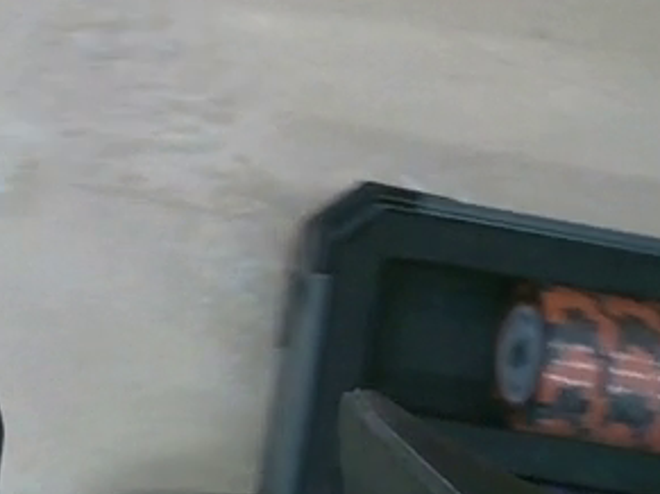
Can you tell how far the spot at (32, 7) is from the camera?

The distance between the lens and the spot at (32, 7) is 0.306 m.

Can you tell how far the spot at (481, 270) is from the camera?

The distance between the lens and the spot at (481, 270) is 0.275 m.

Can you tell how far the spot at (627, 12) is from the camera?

The distance between the lens and the spot at (627, 12) is 0.340 m.

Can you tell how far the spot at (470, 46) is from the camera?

The distance between the lens and the spot at (470, 46) is 0.331 m.

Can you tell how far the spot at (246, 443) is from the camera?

The distance between the lens and the spot at (246, 443) is 0.311 m.

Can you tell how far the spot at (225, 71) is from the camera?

The distance between the lens and the spot at (225, 71) is 0.316 m.

